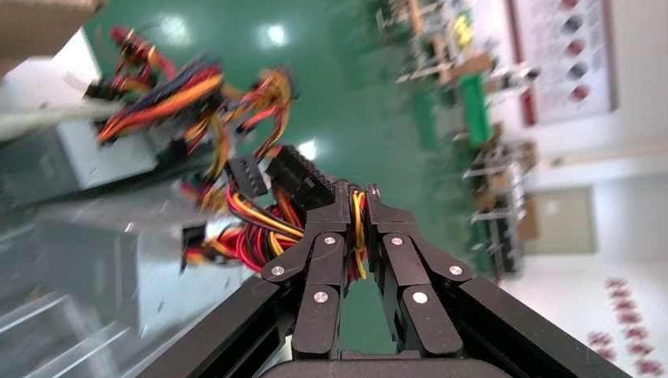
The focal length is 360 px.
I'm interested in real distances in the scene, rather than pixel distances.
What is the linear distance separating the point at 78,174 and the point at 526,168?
12.765 ft

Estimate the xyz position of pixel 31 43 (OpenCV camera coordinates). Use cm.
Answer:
(-33.6, -16.1, 39.2)

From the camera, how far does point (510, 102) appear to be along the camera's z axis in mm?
3531

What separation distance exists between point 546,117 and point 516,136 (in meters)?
0.312

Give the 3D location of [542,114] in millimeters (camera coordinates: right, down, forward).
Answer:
(2035, -731, 3471)

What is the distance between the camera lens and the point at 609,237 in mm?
3538

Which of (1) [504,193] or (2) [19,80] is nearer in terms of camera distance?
(2) [19,80]

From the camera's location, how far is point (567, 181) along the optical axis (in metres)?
3.548

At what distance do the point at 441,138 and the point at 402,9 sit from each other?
3.972 ft

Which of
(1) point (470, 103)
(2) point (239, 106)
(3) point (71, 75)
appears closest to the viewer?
(2) point (239, 106)

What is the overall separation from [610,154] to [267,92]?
13.032 ft

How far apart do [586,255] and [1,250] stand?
444.5 centimetres

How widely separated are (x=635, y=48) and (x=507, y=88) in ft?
3.604

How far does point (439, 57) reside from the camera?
2.715 metres

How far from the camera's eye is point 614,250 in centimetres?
355.6

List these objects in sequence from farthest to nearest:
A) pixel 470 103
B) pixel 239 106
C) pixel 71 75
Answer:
pixel 470 103 > pixel 71 75 > pixel 239 106

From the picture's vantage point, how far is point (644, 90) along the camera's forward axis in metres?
3.132

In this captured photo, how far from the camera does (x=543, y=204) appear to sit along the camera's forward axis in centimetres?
364.7

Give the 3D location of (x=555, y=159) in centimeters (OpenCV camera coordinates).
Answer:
(220.5, -29.7, 353.5)

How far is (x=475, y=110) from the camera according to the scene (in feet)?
10.044

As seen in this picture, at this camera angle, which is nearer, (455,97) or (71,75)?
(71,75)

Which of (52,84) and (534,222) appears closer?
(52,84)

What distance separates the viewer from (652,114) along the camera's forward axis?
3157 mm
